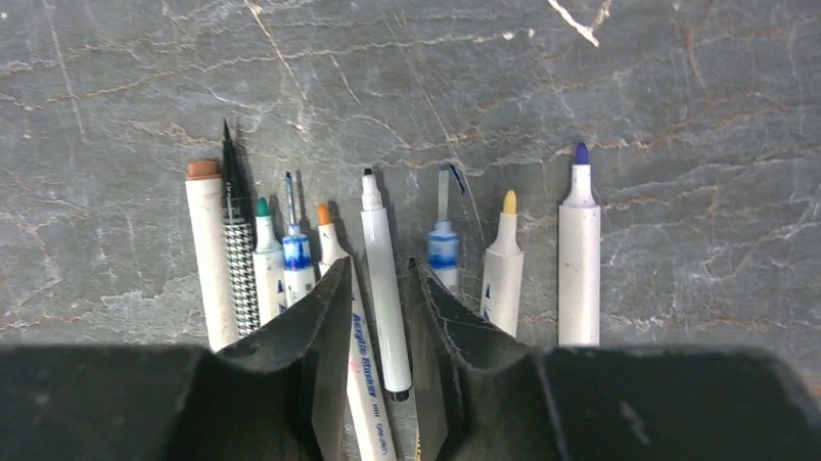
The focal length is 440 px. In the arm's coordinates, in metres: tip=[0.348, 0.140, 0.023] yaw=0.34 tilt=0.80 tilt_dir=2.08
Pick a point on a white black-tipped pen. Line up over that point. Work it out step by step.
White black-tipped pen: pixel (383, 308)
Spot straight below the gripper: (386, 259)
Gap right in the image ≈ -0.001 m
Gap up in the image ≈ -0.018 m
Image right, in the arm's axes = (cos(yaw), sin(yaw)) = (cos(0.34), sin(0.34)) = (0.943, 0.333)
Image up, in the arm's axes = (-sin(yaw), cos(yaw)) = (-0.333, 0.943)
Move = gap right * image right + gap up * image up = -0.001 * (0.943, 0.333) + (-0.018) * (-0.333, 0.943) = (0.005, -0.017) m
Goal = tip + move = (0.348, 0.140) + (0.005, -0.017) = (0.353, 0.123) m
Distance to move = sqrt(0.005^2 + (-0.017)^2) = 0.018 m
Lined up before the move (within 0.02 m)? 0.018 < 0.02, so yes
